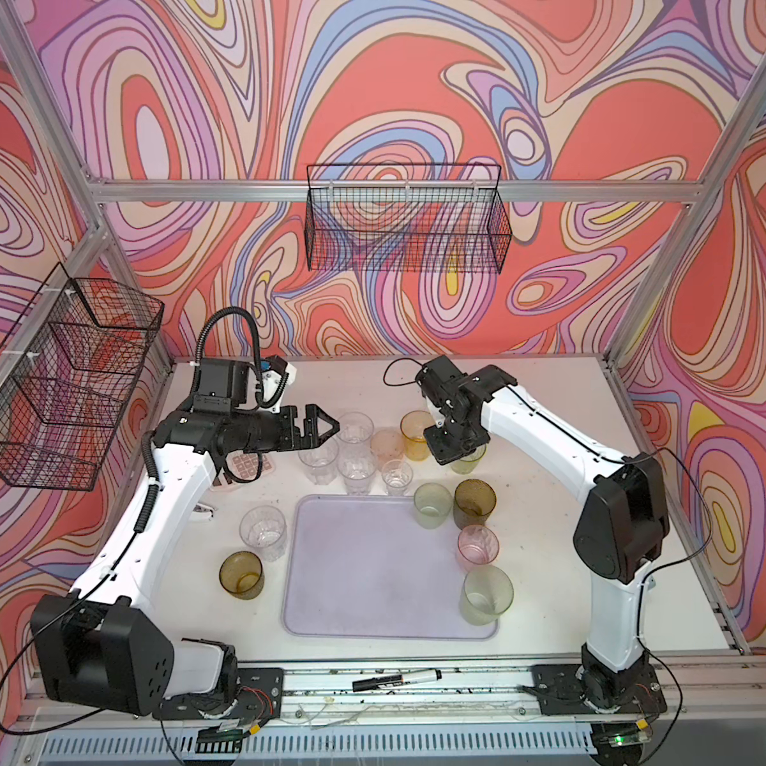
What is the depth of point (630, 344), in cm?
120.3
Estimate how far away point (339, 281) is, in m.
1.10
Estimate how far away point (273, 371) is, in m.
0.71
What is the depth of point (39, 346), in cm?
74.3
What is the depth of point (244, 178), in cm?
91.6
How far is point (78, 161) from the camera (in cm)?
85.5
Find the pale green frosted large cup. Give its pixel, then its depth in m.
(487, 592), 0.837 m
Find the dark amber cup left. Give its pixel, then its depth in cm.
(242, 574), 85.7 cm
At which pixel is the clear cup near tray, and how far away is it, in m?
(263, 528), 0.916 m
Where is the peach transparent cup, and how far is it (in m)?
(387, 444), 1.006 m
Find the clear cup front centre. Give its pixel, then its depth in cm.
(357, 464), 100.5 cm
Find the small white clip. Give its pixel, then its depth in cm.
(203, 513), 93.5 cm
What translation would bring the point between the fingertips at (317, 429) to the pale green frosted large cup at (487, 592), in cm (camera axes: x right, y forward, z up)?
29.8, 5.3, -29.4
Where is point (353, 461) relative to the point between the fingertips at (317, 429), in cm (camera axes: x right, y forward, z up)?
5.2, 21.1, -7.9
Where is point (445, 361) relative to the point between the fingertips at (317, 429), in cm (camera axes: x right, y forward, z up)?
20.7, -4.8, 10.9
